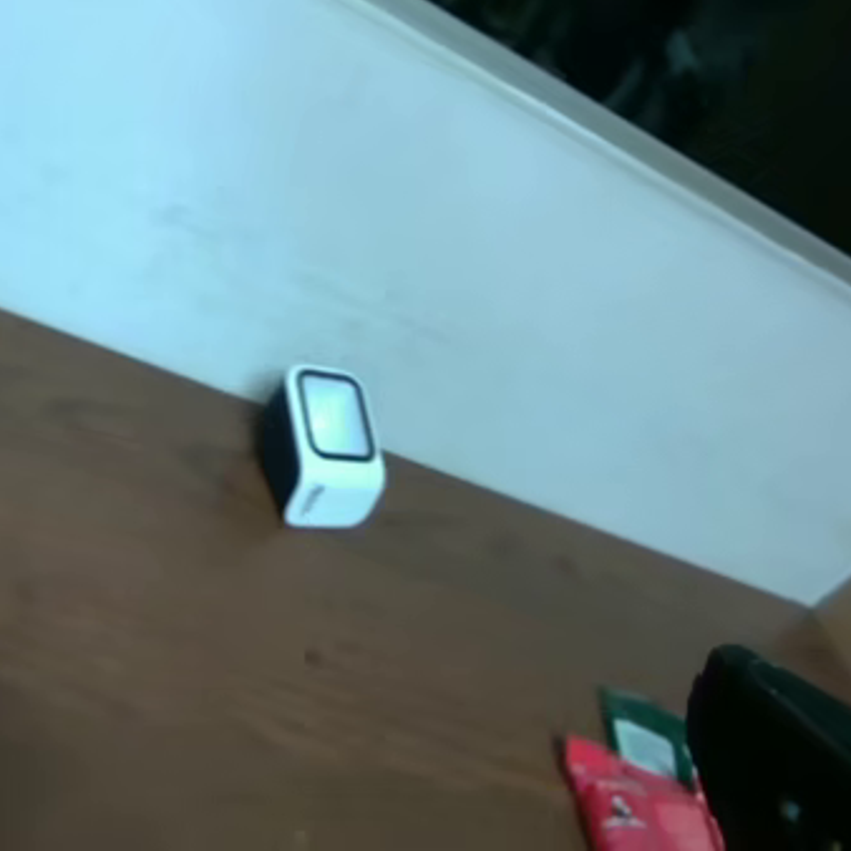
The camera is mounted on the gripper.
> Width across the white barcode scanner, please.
4.0 inches
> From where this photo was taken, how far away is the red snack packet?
23.4 inches
